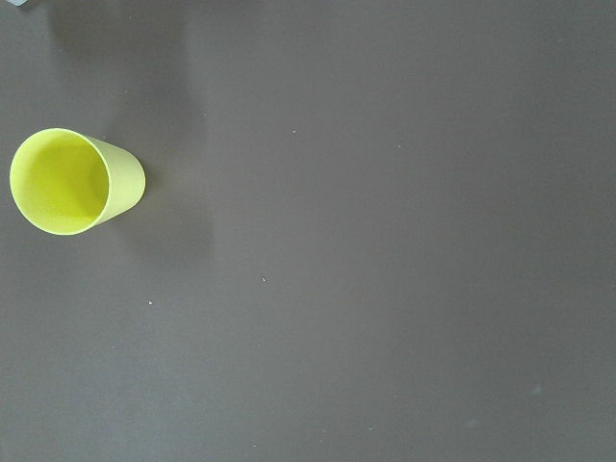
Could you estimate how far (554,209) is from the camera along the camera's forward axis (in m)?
0.372

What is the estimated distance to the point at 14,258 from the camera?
0.410m

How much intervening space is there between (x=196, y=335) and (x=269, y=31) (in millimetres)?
271

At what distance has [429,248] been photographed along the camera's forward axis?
1.260 ft

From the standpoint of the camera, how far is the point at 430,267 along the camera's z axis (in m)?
0.386

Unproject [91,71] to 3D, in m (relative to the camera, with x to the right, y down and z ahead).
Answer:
(-0.184, -0.138, 0.380)

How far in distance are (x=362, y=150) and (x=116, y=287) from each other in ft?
0.825

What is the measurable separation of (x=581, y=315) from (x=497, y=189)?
13.3 centimetres

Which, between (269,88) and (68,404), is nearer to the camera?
(269,88)

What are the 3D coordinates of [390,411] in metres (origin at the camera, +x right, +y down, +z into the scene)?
(0.075, 0.162, 0.409)

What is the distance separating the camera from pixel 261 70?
14.61 inches

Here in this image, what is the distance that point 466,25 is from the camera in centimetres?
35.6

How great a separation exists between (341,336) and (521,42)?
11.21 inches

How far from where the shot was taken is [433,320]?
39.3cm

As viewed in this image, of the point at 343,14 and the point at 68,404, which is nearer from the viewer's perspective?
the point at 343,14

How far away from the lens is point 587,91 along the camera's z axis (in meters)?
0.357

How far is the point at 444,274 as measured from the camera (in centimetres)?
38.7

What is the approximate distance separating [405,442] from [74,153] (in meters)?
0.383

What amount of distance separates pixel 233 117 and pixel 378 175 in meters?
0.132

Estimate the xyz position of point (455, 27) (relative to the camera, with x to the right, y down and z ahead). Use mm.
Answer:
(117, -165, 357)
